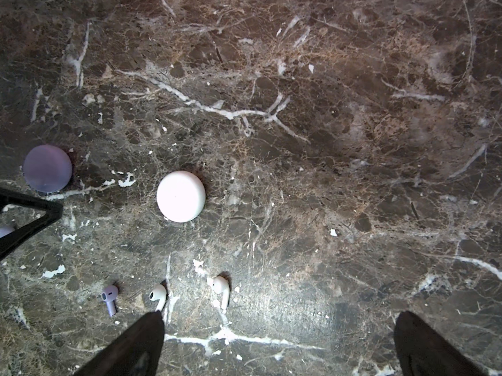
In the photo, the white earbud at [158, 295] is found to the left of the gripper.
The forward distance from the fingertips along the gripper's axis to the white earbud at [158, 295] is 0.118m.
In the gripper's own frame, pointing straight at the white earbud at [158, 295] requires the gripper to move down.
